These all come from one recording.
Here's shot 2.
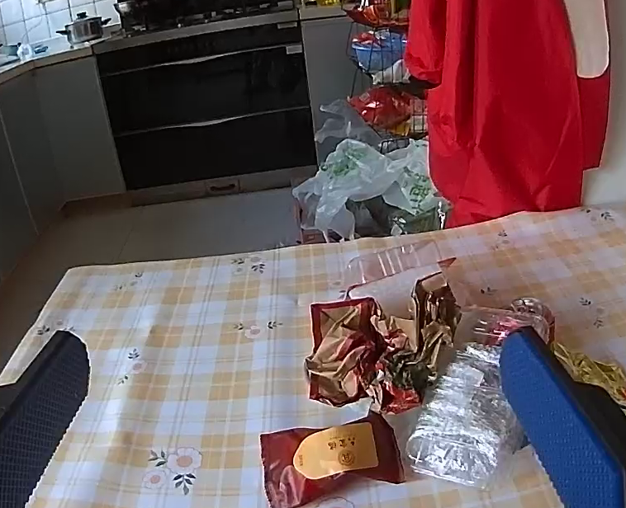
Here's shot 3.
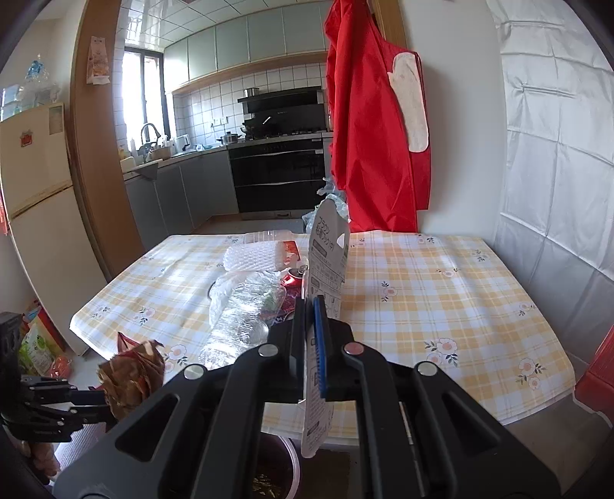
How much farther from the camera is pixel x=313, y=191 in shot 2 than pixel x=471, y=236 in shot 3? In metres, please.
0.95 metres
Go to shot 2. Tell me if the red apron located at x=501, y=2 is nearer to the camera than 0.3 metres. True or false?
false
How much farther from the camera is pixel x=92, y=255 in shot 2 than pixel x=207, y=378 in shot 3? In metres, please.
1.84 metres
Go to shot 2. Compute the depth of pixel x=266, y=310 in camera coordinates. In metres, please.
0.73 metres
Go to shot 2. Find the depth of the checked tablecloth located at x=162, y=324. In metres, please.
0.72 metres
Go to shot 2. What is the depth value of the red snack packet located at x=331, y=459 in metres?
0.44 metres
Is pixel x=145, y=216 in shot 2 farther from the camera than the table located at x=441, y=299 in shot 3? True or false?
true
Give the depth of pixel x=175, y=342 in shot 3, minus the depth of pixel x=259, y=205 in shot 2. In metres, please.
-1.78 metres
